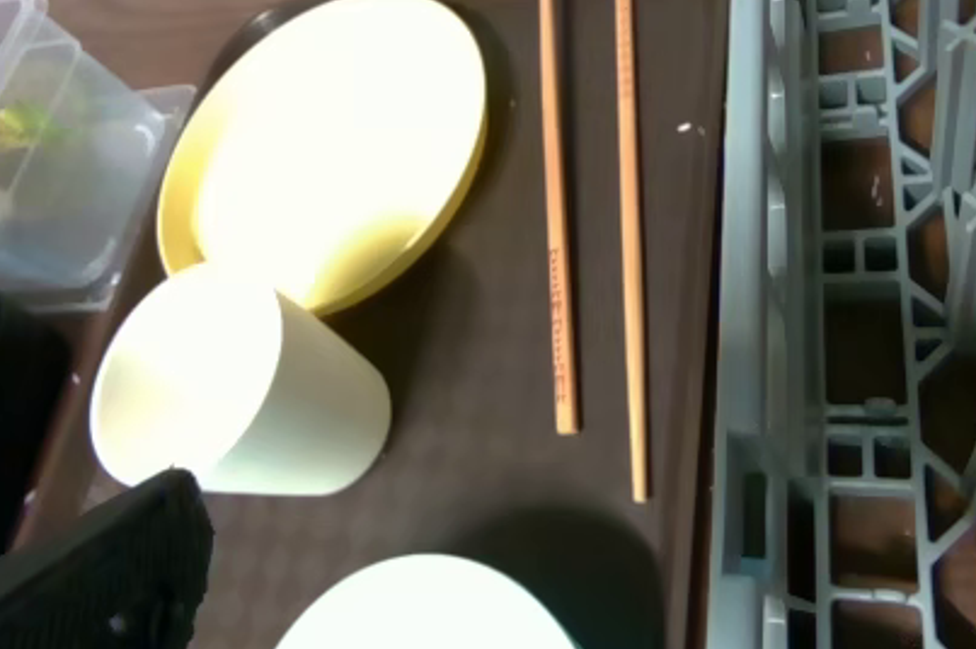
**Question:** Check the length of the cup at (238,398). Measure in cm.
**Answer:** 9.6 cm

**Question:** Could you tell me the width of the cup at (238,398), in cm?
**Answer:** 6.8 cm

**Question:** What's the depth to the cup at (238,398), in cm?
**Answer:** 25.0 cm

